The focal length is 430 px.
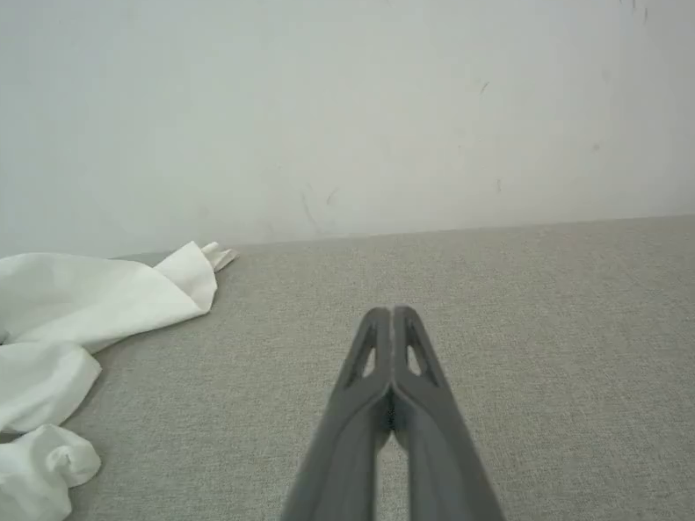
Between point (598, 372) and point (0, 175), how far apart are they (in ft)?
2.36

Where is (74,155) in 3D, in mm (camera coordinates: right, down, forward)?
(-341, -131, 583)

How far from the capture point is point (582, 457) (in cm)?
21.3

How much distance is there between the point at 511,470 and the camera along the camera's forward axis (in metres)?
0.21

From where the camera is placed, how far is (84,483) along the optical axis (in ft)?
0.83

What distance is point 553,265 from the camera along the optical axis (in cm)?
36.5

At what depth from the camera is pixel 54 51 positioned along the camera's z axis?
514 mm

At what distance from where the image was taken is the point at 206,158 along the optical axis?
1.884 ft

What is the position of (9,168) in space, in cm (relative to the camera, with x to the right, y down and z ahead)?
(-43.1, -11.8, 59.9)

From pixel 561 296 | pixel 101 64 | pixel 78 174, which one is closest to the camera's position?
pixel 561 296

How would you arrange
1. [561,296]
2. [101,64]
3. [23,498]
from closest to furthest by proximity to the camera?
[23,498] < [561,296] < [101,64]

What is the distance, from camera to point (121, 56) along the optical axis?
1.677 ft

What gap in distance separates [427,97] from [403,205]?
147mm

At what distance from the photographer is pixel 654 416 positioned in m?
0.22

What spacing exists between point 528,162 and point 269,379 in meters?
0.43

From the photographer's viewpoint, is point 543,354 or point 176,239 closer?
point 543,354

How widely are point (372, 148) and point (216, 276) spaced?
0.819ft

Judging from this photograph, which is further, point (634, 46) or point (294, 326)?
point (634, 46)

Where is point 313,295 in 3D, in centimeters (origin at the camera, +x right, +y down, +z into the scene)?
(-2.8, 3.0, 37.1)

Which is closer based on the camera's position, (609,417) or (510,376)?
(609,417)

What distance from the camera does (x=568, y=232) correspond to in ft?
1.39

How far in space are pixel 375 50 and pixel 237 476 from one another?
43.6cm

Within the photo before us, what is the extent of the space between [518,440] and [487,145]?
1.312ft
